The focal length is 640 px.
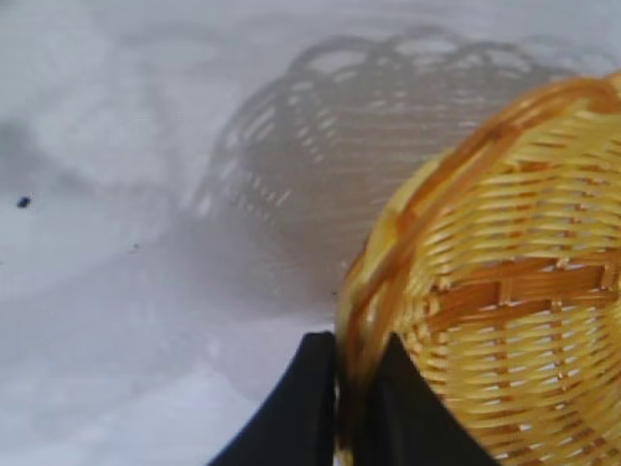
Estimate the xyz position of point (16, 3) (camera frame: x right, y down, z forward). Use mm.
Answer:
(-66, -52, 150)

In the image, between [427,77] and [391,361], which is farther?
[427,77]

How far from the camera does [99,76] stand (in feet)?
0.528

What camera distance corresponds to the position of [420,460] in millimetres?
78

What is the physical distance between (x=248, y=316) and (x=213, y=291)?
1.4 cm

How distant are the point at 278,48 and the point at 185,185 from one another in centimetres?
4.6

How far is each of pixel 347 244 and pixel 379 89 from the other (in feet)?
0.158

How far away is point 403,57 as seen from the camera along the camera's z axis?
0.625 ft

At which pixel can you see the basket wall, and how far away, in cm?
(542, 314), 18.5 cm

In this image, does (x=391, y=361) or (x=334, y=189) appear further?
(x=334, y=189)

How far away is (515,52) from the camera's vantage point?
204 millimetres

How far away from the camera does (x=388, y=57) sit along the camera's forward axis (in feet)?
0.620

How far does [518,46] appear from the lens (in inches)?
8.03

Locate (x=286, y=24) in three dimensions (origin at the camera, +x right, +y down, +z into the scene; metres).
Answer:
(-0.006, -0.058, 0.178)

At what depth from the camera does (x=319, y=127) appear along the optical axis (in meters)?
0.188

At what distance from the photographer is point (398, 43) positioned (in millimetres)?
189

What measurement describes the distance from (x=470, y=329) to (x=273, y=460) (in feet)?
0.369
